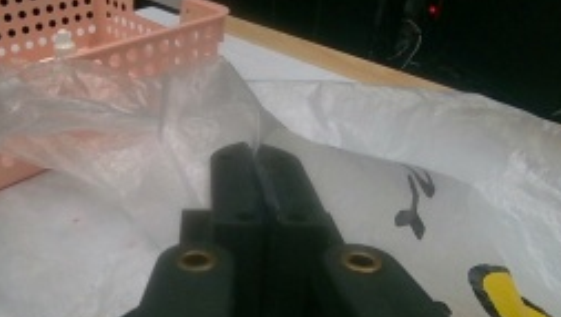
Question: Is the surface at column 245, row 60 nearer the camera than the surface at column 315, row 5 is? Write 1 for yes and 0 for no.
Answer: 1

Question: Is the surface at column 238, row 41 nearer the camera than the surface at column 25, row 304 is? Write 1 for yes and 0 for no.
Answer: 0

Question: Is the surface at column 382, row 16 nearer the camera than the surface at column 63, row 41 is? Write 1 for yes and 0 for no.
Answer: 0

